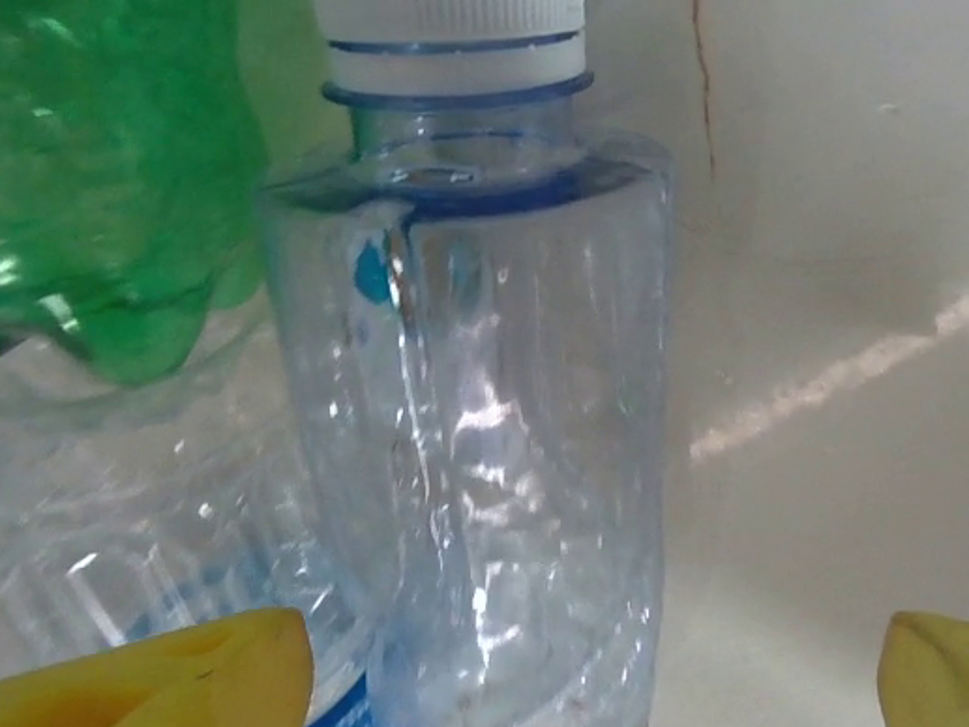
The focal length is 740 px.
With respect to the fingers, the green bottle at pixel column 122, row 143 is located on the left.
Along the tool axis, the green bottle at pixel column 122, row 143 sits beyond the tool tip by 1.0 in.
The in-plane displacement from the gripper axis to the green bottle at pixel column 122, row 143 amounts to 2.3 in to the left and 2.3 in up.
